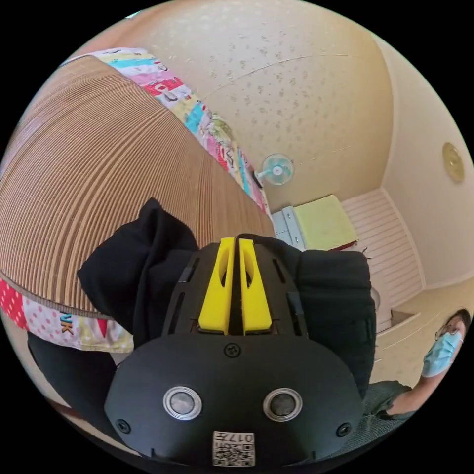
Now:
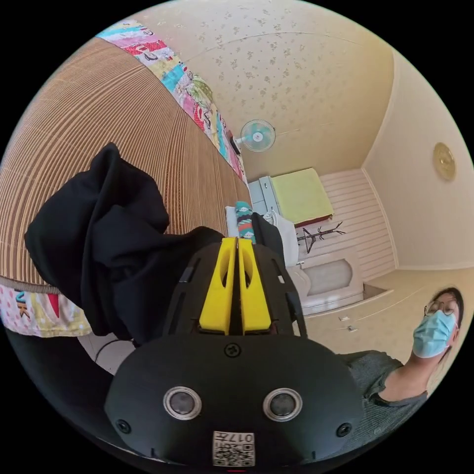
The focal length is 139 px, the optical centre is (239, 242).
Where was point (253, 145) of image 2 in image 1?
[274, 179]
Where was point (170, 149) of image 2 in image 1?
[200, 193]
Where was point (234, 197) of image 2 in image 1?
[259, 231]
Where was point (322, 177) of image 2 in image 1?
[343, 202]
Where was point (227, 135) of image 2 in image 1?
[249, 170]
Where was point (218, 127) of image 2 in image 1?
[240, 164]
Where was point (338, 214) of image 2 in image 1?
[363, 239]
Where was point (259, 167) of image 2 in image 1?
[282, 199]
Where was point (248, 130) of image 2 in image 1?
[268, 164]
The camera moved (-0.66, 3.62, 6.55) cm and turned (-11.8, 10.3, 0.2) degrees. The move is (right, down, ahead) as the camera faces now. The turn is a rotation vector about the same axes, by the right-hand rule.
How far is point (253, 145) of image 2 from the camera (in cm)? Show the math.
Same point in image 1: (274, 179)
Lens distortion: too large to triangulate
Depth ~ 157.9 cm
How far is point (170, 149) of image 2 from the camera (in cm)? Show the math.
Same point in image 1: (200, 193)
Lens distortion: too large to triangulate
Depth ~ 45.3 cm
